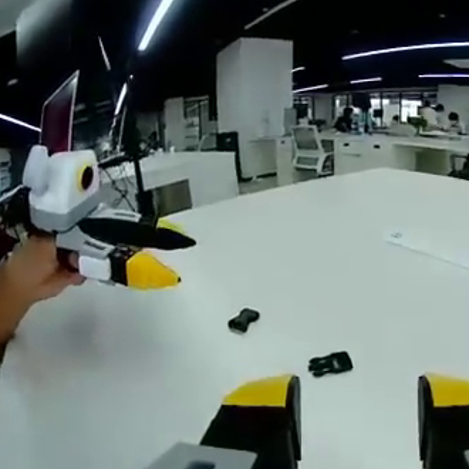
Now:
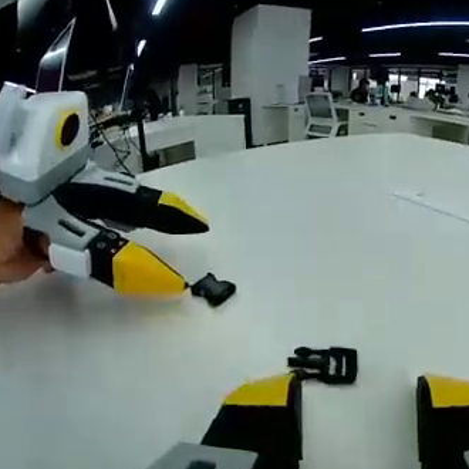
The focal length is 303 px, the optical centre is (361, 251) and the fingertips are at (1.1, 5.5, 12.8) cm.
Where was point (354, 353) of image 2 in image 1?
[349, 357]
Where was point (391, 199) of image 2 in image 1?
[376, 243]
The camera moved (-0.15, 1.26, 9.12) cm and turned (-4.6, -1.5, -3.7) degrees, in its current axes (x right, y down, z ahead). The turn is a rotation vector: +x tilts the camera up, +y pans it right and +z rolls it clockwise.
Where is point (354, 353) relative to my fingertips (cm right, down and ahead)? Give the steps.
In image 1: (349, 357)
Lens distortion: too large to triangulate
Depth by eye: about 13.7 cm
Right of the camera: about -0.3 cm
Down from the camera: about 4.8 cm
Offset = (right, down, depth) - fingertips = (-0.3, 4.8, 13.7) - (1.1, 5.5, 12.8) = (-1.4, -0.7, 0.9) cm
Between the fingers? maybe
